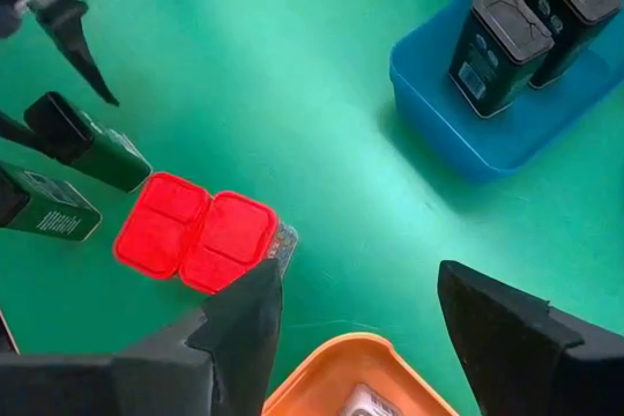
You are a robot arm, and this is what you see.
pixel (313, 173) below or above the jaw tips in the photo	above
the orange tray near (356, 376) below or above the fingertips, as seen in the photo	below
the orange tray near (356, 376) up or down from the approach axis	down
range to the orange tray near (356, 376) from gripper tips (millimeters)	206
